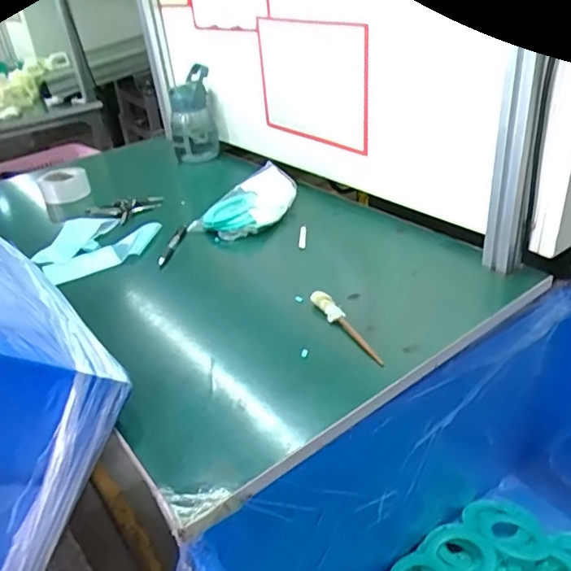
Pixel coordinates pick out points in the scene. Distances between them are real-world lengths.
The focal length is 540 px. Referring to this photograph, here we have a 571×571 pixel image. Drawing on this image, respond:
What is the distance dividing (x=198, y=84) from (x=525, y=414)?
1.047 m

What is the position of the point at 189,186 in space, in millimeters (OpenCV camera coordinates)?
(-239, -245, 1344)

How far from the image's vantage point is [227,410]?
24.44 inches

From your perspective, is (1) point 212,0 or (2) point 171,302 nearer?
(2) point 171,302

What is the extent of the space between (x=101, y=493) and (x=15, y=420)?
0.894 metres

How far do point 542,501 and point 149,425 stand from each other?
2.534 feet

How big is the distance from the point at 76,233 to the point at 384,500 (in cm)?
72.1

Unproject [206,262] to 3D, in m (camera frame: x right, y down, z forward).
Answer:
(-0.138, -0.040, 0.944)

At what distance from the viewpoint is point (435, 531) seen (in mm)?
900

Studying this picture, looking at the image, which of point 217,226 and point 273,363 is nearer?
point 273,363

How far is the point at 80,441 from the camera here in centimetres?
57.3

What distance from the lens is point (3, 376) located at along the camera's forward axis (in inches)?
20.48

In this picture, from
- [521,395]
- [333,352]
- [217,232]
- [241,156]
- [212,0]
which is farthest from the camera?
[241,156]

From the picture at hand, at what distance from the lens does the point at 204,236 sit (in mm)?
1011

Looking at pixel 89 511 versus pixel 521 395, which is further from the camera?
pixel 89 511

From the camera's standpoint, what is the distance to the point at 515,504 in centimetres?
96.6

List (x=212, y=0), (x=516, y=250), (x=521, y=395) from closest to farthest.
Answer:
(x=516, y=250), (x=521, y=395), (x=212, y=0)

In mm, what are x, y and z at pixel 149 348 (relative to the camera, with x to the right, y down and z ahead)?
(-178, 83, 710)

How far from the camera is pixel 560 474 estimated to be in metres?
0.985

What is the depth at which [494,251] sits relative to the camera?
31.26 inches

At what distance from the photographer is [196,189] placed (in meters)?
1.337

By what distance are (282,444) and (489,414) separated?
0.455 metres

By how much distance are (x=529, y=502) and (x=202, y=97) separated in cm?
115.4
